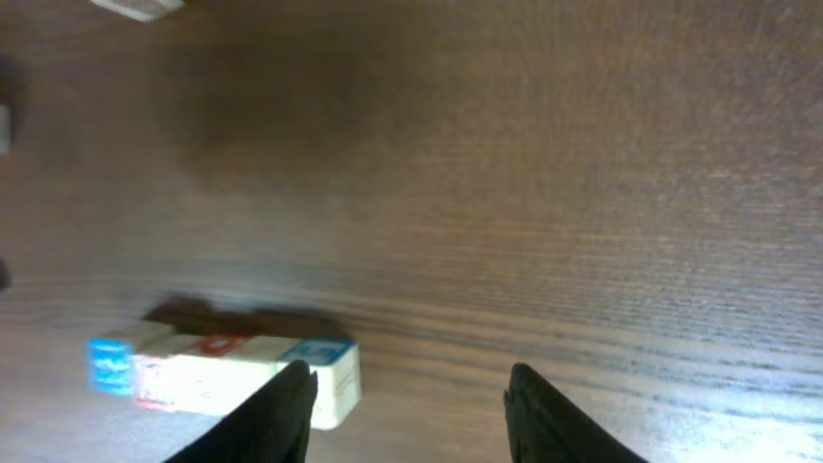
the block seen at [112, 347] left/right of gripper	left
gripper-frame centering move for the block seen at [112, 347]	left: 160 mm / down: 79 mm
